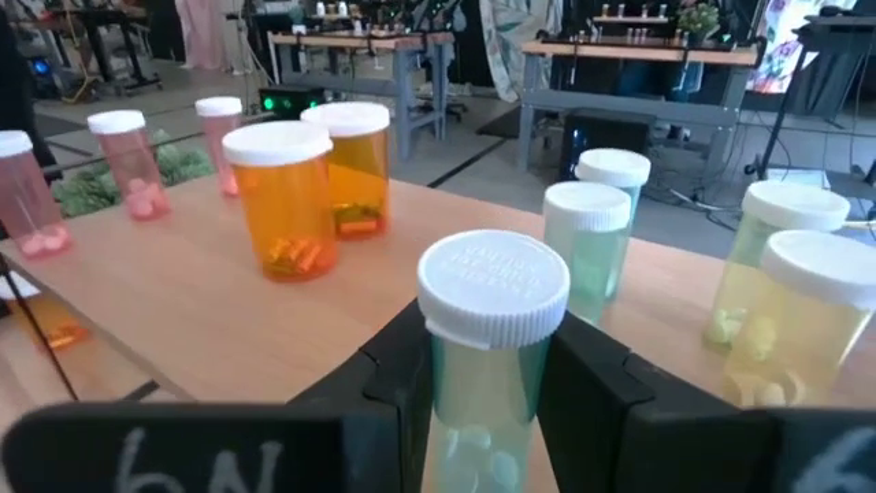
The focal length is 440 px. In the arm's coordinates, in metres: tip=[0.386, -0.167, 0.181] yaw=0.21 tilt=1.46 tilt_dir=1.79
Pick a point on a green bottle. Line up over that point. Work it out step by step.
Green bottle: at (489, 341)
Where the gripper would land: (481, 440)
Error right in the picture: about 0.000 m
Error up in the picture: about -0.028 m (measured in the arm's xy plane; from this camera angle, the point appears above the landing spot)
Picture right, in the arm's axes = (cos(yaw), sin(yaw)) = (cos(0.21), sin(0.21)) = (0.978, 0.208)
Picture up, in the arm's axes = (-sin(yaw), cos(yaw)) = (-0.208, 0.978)
Move = error right * picture right + error up * picture up = 0.000 * (0.978, 0.208) + (-0.028) * (-0.208, 0.978) = (0.006, -0.027) m
New position = tip + move = (0.386, -0.167) + (0.006, -0.027) = (0.392, -0.194) m
Length of the move = sqrt(0.006^2 + (-0.027)^2) = 0.028 m
Lined up to begin with (within 0.02 m)? 0.028 >= 0.02, so no
